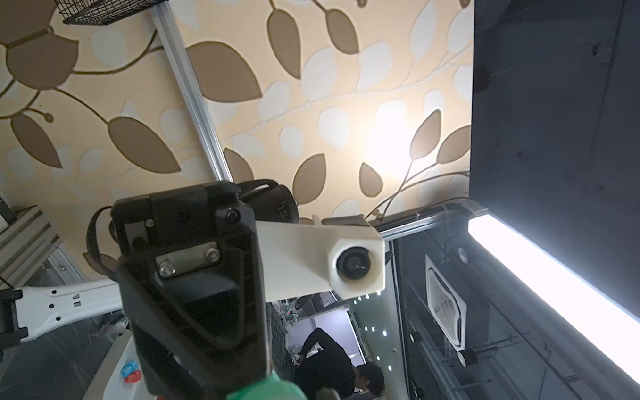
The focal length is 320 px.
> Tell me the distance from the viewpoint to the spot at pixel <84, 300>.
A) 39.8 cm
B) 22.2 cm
A
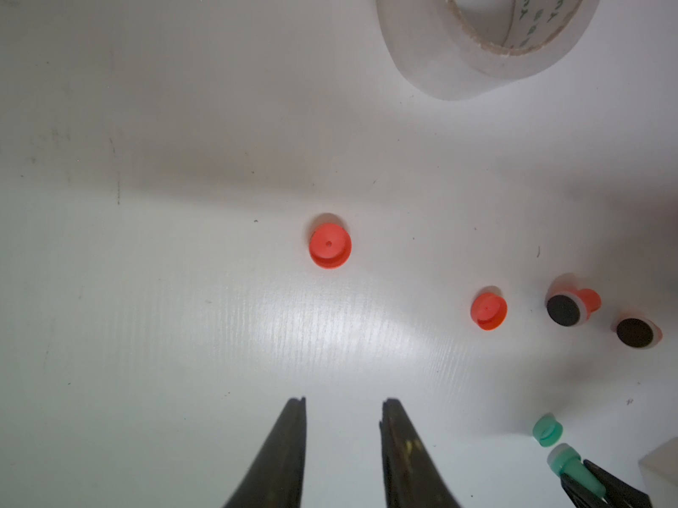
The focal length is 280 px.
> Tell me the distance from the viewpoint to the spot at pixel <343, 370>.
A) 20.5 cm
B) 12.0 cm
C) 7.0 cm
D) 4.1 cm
A
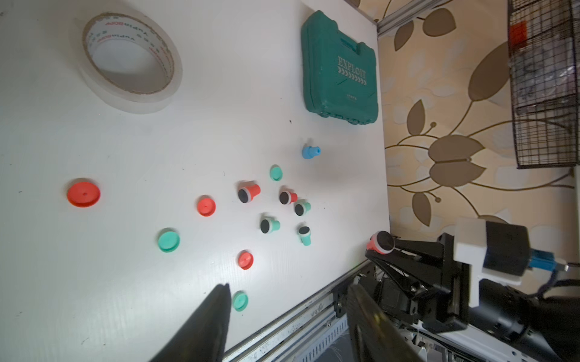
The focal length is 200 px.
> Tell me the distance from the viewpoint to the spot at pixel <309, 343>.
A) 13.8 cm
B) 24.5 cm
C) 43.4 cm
C
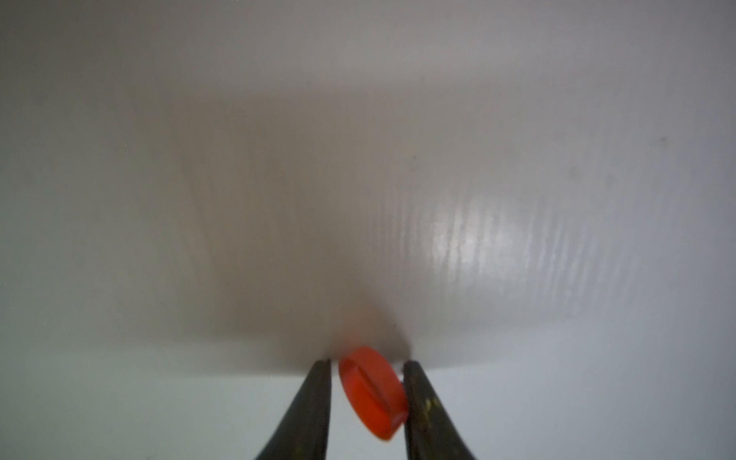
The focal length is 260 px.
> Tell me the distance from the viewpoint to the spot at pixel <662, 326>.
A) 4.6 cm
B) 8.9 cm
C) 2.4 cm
B
